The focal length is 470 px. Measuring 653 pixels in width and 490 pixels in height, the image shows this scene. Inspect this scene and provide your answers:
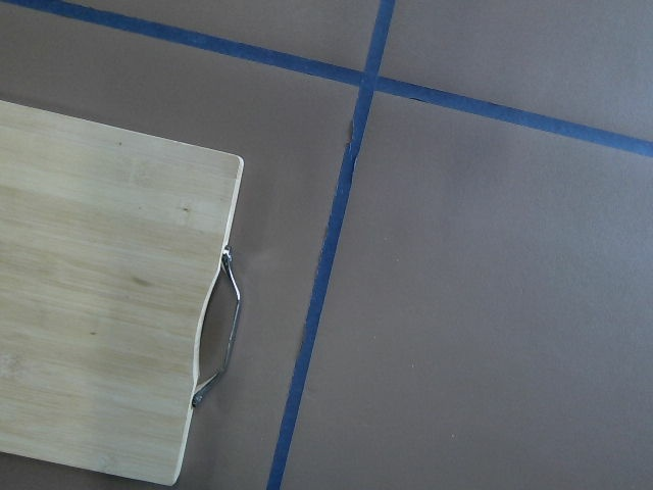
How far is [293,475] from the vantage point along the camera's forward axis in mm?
353

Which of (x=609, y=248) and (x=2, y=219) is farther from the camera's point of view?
(x=609, y=248)

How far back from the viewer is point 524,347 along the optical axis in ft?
1.156

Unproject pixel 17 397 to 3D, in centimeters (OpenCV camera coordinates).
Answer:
(-22.0, 10.9, 33.3)

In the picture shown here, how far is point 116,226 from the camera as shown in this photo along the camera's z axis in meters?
0.323

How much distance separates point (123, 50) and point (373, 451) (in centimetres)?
34.0

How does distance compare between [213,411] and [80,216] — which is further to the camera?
[213,411]

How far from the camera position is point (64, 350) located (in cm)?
33.1

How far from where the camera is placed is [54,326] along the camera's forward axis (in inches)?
12.95

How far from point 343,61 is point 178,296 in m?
0.201

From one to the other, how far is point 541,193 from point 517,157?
0.103ft

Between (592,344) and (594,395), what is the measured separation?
40 mm

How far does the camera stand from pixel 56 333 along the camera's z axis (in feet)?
1.081

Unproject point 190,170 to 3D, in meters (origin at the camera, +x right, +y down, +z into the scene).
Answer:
(-0.094, -0.050, 0.322)

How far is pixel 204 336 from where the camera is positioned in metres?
0.343

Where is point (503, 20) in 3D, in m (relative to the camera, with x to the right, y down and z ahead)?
(0.124, -0.157, 0.333)

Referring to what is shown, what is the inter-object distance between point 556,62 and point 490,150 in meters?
0.078

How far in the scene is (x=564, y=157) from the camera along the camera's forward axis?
1.122 ft

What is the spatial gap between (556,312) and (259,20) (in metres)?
0.301

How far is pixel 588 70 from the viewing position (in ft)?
1.107
